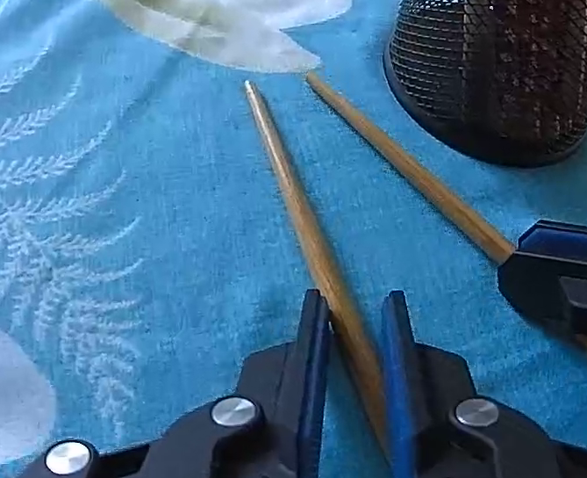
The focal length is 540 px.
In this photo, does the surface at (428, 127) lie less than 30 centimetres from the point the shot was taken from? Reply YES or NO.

YES.

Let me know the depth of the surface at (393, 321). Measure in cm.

~11.3 centimetres.

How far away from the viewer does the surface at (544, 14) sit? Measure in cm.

~12.2 centimetres.

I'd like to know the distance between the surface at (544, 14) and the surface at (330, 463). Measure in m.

~0.124 metres.

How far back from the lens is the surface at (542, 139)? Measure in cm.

~15.8 centimetres.

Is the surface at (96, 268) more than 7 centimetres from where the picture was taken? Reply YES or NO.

YES.

